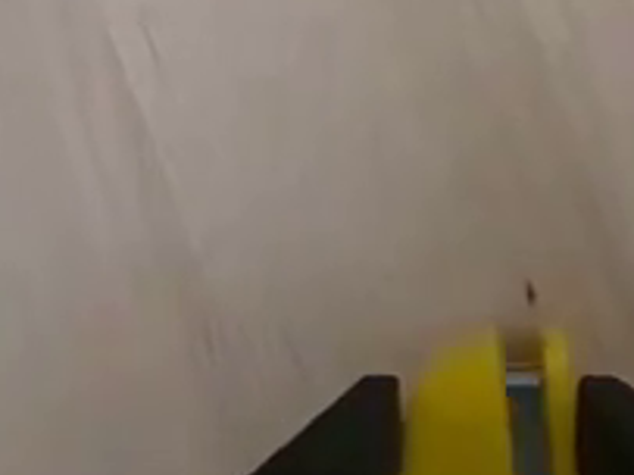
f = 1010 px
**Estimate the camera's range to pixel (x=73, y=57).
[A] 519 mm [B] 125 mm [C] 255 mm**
B

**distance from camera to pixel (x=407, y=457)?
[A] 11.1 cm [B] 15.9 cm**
A

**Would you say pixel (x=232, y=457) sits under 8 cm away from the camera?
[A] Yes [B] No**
B

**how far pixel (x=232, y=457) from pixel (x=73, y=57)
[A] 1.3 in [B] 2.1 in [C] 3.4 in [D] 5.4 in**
B

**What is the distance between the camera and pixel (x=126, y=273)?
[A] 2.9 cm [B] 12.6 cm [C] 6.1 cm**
B

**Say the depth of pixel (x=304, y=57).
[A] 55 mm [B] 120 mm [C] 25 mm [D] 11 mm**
B

